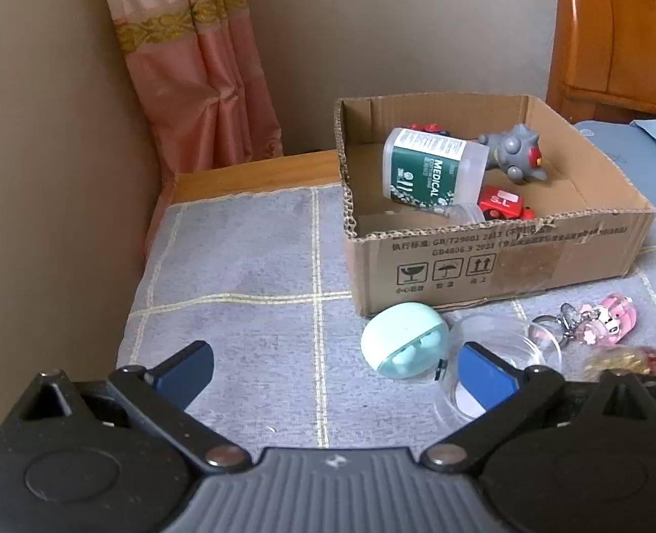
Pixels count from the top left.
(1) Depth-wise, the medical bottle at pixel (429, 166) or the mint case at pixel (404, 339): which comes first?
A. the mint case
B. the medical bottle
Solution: A
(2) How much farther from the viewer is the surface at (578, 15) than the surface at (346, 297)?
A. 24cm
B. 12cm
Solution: A
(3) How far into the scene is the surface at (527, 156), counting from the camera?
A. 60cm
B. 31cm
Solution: B
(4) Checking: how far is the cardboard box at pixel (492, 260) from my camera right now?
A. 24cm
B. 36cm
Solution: A
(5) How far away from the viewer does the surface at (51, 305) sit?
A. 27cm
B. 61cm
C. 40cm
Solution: C
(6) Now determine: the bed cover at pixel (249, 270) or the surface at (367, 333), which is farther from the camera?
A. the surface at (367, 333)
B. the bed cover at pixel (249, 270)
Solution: B
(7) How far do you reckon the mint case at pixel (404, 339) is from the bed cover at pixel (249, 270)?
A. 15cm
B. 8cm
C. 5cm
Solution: A
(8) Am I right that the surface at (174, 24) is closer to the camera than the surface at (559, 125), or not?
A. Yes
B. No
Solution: B
